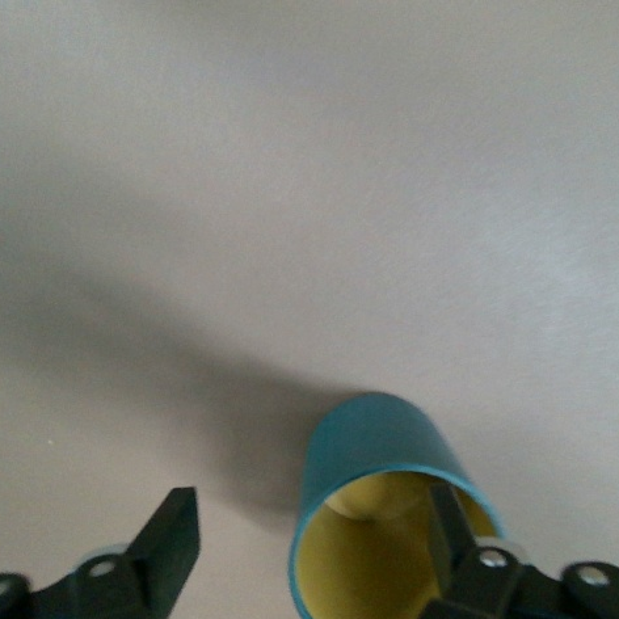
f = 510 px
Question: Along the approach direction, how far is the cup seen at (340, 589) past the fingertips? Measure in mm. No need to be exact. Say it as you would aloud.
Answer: thirty-three millimetres

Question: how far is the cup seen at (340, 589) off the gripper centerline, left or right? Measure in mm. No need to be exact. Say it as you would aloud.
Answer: right eight millimetres

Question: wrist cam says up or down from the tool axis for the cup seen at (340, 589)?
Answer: down

